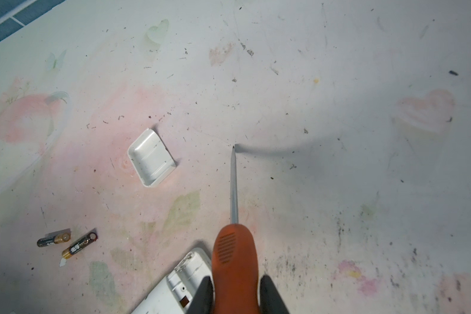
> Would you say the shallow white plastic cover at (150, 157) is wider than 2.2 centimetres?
Yes.
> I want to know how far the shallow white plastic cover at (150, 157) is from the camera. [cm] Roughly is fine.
22
